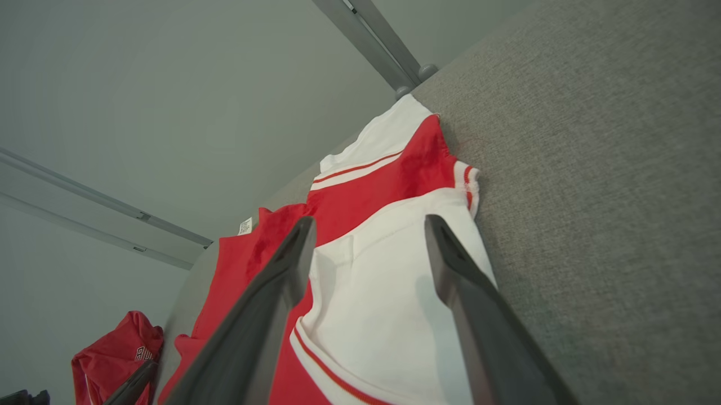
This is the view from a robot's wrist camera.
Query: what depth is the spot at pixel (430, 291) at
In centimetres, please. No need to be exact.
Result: 14 cm
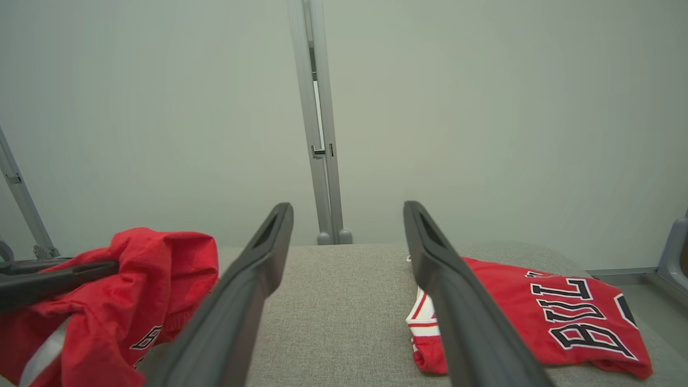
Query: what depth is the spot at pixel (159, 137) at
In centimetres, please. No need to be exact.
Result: 71 cm
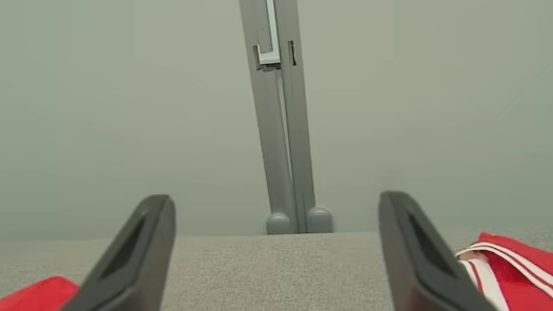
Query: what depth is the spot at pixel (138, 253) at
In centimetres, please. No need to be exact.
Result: 9 cm
